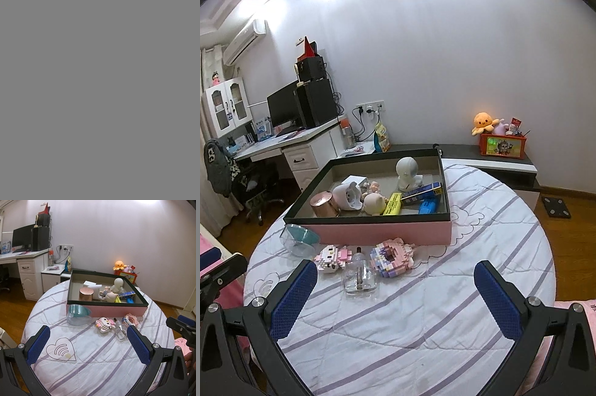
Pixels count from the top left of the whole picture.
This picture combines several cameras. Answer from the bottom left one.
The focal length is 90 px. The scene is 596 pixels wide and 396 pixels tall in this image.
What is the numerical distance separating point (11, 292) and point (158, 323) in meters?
2.070

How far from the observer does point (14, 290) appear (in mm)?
1247

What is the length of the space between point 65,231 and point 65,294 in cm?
132.0

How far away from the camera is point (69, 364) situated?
0.150 m

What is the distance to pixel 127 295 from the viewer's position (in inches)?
15.03

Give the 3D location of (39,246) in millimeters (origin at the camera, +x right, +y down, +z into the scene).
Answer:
(-777, -714, 938)

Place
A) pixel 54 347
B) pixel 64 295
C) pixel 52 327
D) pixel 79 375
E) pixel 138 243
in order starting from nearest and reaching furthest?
pixel 79 375 < pixel 54 347 < pixel 52 327 < pixel 64 295 < pixel 138 243

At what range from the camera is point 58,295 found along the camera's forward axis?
1.073 feet

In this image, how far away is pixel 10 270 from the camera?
134.3cm

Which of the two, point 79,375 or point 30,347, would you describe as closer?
point 30,347

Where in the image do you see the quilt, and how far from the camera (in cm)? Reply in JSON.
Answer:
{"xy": [61, 349], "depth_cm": 17.3}

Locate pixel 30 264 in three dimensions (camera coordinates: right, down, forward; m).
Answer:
(-0.819, -0.419, 0.865)

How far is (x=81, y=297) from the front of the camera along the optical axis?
285 millimetres

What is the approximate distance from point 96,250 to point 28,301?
1335mm

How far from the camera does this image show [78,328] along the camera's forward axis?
0.235 metres

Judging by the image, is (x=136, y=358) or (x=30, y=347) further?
(x=136, y=358)

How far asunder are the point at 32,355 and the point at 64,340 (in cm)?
14.9

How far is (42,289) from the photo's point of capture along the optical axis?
1245mm
